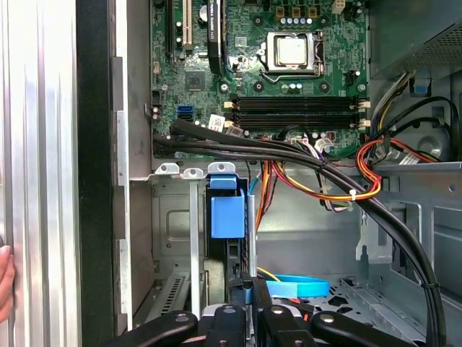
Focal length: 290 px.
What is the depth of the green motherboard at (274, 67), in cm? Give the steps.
Actual size ≈ 24.5 cm
Endpoints: (151, 67), (366, 67)
Size in pixels = 366 - 151 = 215 px
Depth = focal length · actual size / size in pixels = 290 · 24.5 / 215 = 33.0 cm
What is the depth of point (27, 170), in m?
0.331
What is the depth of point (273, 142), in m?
0.265
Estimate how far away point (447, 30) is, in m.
0.225
